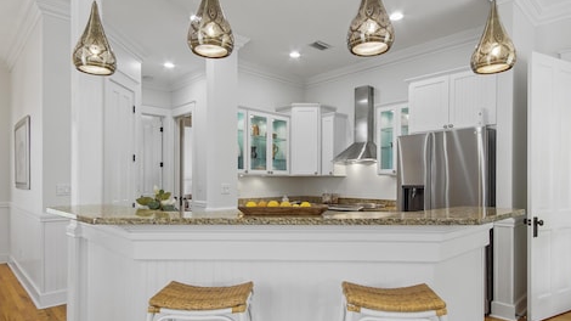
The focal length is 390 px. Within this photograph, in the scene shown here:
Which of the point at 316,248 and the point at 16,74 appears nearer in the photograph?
the point at 316,248

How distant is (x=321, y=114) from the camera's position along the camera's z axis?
6.04m

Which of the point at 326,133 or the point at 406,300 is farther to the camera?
the point at 326,133

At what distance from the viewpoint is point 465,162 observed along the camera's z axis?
3.65m

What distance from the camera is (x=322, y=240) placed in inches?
79.8

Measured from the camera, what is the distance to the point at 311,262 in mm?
2056

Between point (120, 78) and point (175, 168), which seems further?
point (175, 168)

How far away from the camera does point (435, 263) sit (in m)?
2.02

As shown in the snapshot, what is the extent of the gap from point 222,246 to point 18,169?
407 cm

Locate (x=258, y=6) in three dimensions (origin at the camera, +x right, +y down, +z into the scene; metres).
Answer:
(-0.27, -1.55, 3.90)

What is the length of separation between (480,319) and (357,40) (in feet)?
6.13

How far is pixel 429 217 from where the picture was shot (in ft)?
6.44

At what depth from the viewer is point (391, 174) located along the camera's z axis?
5052mm

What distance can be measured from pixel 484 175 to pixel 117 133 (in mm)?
3606

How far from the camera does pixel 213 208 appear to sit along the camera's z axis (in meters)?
4.45

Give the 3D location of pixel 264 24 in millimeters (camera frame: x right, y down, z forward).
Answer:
(-238, -1526, 4359)

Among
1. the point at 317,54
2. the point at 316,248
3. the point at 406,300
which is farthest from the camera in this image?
the point at 317,54

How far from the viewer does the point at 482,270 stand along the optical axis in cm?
243

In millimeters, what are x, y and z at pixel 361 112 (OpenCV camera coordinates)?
(1123, -709, 5715)

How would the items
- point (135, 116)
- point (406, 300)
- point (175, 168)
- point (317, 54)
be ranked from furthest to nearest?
point (175, 168), point (317, 54), point (135, 116), point (406, 300)

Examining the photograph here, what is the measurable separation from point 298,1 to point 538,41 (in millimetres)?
2467

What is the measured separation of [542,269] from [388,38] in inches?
105

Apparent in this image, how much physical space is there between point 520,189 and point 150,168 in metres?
5.38
